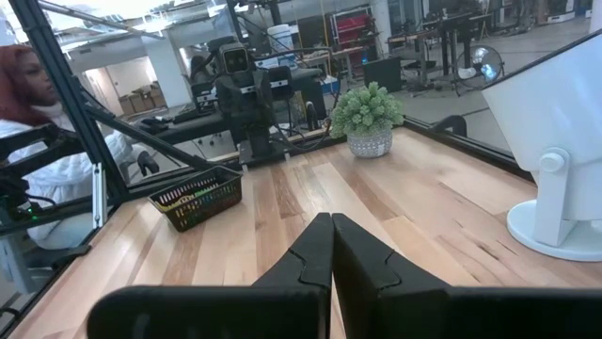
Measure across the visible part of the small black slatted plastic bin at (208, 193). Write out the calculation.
Physical span ≈ 14.3 cm
Opposite edges: (166, 214), (240, 176)
Span in the image = √((240 − 166)² + (214 − 176)²) = 83 px
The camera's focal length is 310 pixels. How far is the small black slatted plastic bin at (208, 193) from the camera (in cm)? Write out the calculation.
Distance = focal length × physical span ÷ span in the image = 310 × 14.3 ÷ 83 = 53.4 cm
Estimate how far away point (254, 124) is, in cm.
73.0
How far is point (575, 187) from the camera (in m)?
0.26
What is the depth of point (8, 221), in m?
0.69
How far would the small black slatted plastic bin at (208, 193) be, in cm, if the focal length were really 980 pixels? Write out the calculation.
Distance = focal length × physical span ÷ span in the image = 980 × 14.3 ÷ 83 = 168.8 cm
